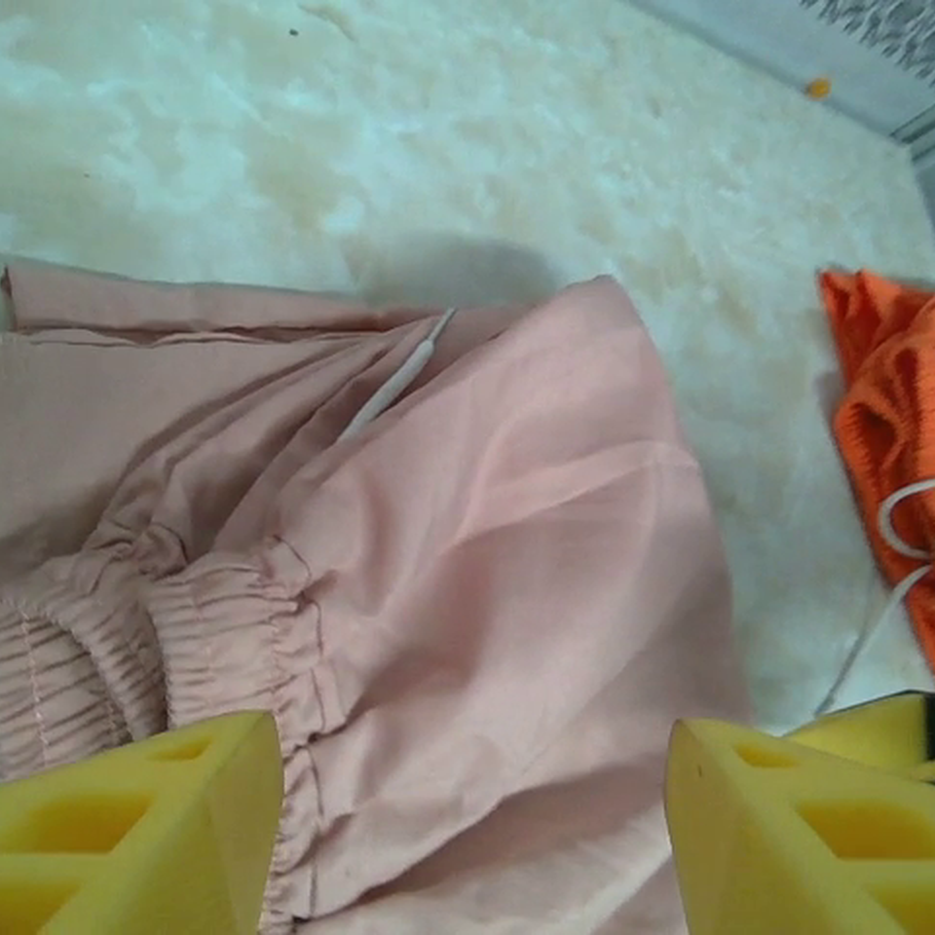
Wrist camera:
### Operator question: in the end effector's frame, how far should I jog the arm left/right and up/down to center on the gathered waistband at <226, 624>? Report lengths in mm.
Move the gripper 61 millimeters left and 44 millimeters down.

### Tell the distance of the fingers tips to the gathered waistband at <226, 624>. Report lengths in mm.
I estimate 112 millimeters.

